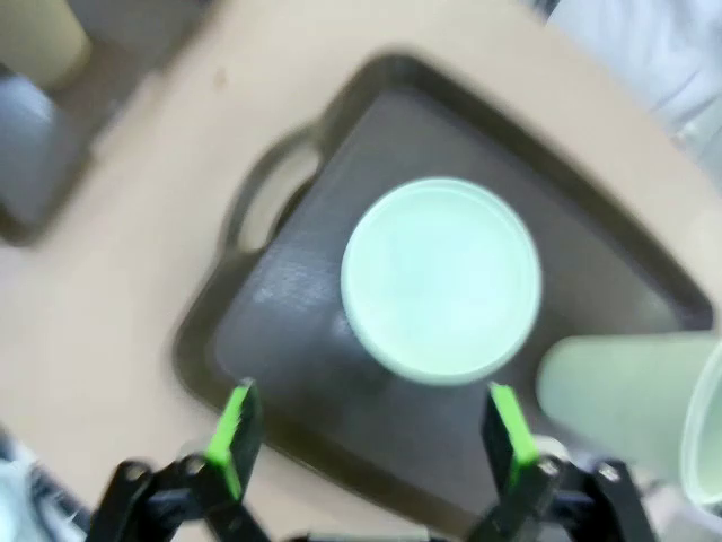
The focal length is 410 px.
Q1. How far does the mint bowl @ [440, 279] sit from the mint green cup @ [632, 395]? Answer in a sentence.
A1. I get 13.1 cm.

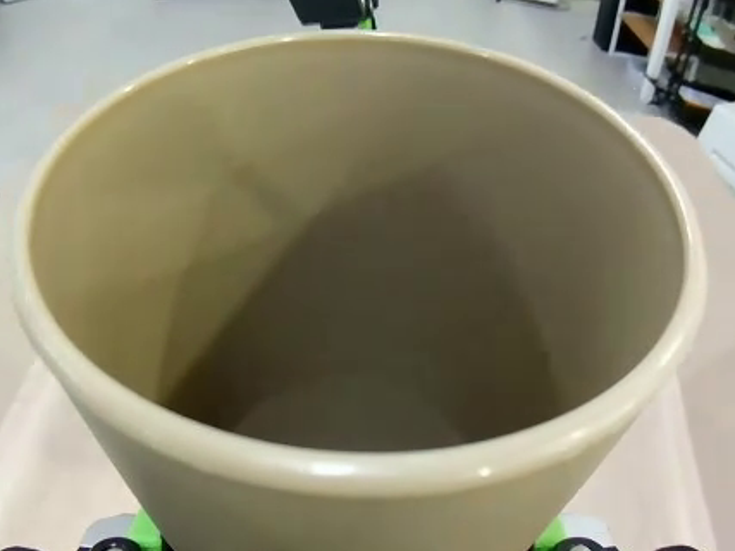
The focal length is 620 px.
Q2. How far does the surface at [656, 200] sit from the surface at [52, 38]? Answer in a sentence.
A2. I get 341.8 cm.

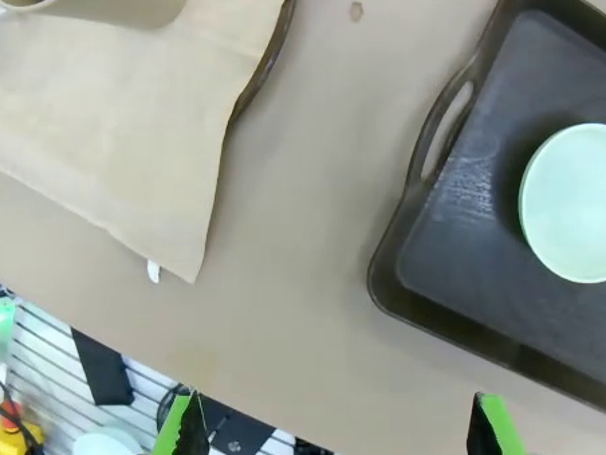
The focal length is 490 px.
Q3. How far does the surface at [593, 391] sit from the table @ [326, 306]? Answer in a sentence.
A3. I get 25.8 cm.

